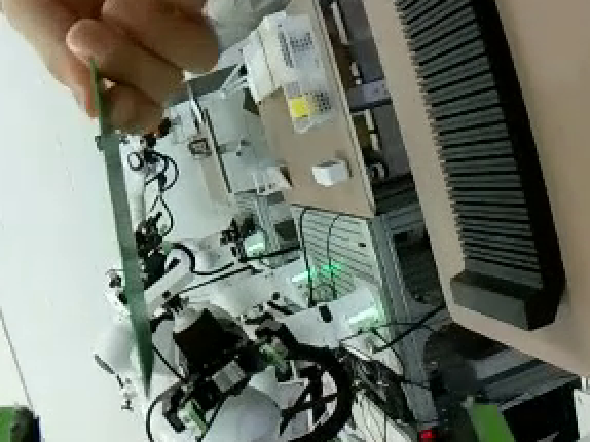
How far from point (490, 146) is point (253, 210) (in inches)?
139.63

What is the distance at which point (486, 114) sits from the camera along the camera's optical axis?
0.682 meters

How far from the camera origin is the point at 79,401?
5065 millimetres

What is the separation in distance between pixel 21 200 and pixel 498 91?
471.3 centimetres

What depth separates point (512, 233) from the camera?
2.276 feet

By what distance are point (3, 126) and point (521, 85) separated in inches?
187.38

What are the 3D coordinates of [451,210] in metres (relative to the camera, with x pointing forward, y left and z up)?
(0.873, -0.187, 0.012)

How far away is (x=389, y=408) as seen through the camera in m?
2.085

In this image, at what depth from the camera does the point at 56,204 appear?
495.0 centimetres

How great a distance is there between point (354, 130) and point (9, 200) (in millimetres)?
3739

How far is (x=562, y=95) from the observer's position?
584 mm

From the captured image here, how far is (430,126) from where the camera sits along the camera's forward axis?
0.819m

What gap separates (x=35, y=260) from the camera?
4932 millimetres

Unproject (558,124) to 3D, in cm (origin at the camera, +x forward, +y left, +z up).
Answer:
(60.7, -22.7, 8.1)

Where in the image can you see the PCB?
(118,212)
